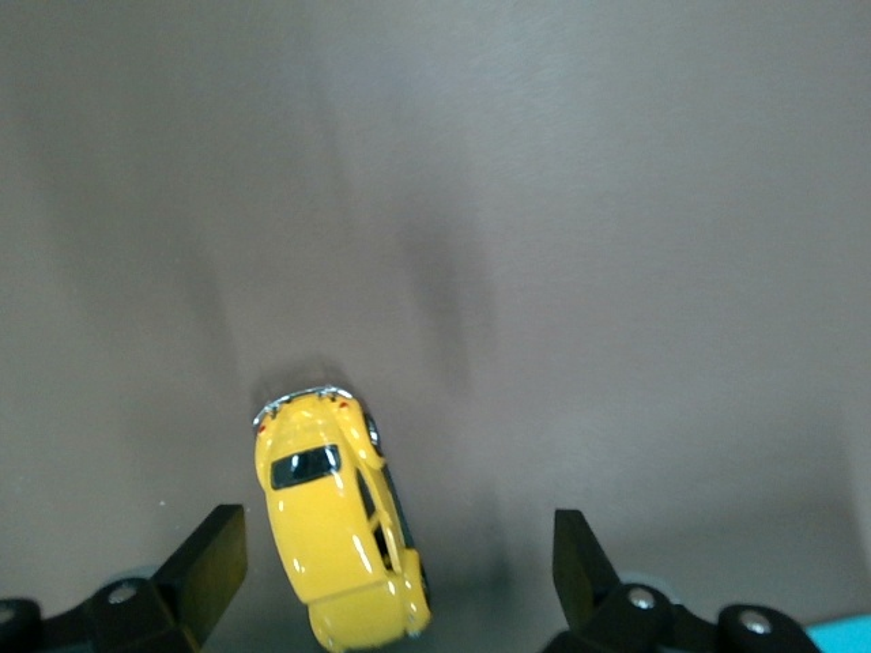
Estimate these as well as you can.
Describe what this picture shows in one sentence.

A yellow toy car with a rounded body sits on a plain grey surface, with two black gripper fingers at the bottom of the view and a bit of bright blue in the lower right corner.

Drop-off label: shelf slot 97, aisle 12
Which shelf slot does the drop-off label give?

Shelf slot 97

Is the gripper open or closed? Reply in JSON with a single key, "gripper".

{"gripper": "open"}

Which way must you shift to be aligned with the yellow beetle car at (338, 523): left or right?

My answer: left.

